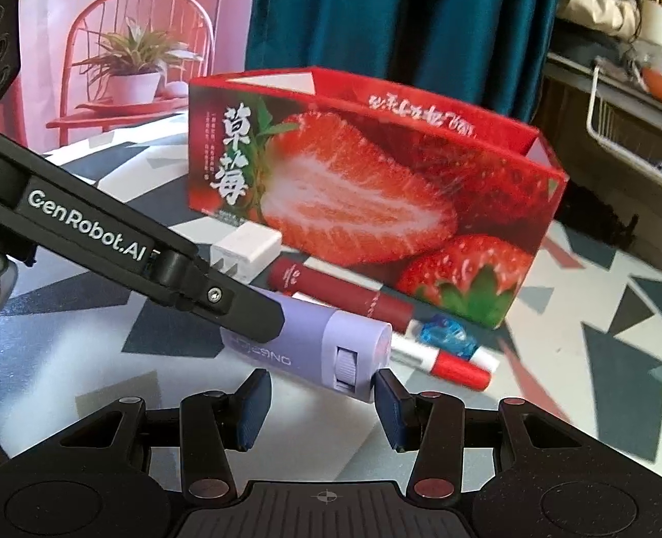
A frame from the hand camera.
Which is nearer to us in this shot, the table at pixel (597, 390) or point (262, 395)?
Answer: point (262, 395)
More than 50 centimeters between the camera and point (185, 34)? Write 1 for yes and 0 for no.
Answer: 1
